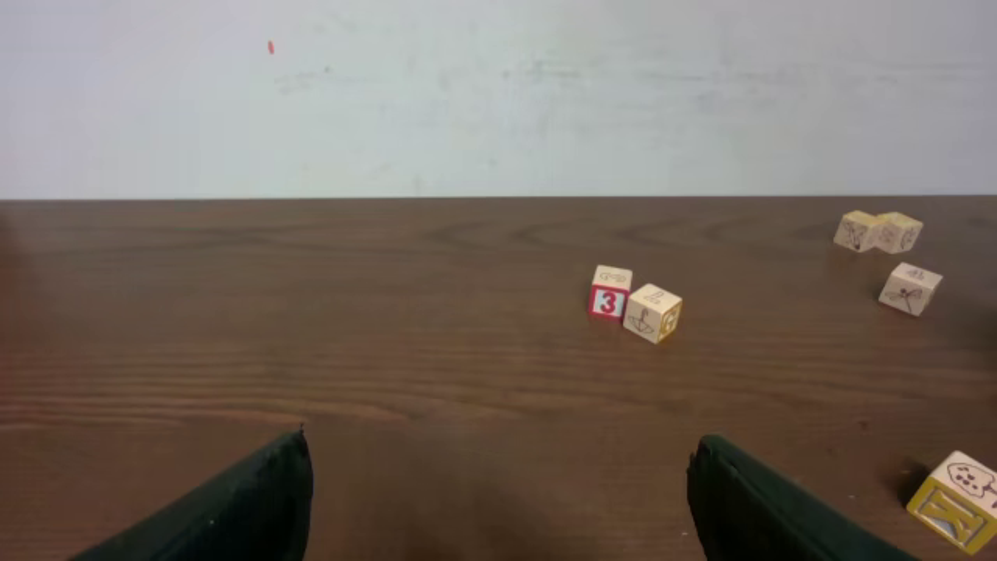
To reach the horizontal middle of the picture, the cream cube @ <656, 304> must slide left.
The gripper lines up with the red-faced block @ <611, 281> by moving to the right.
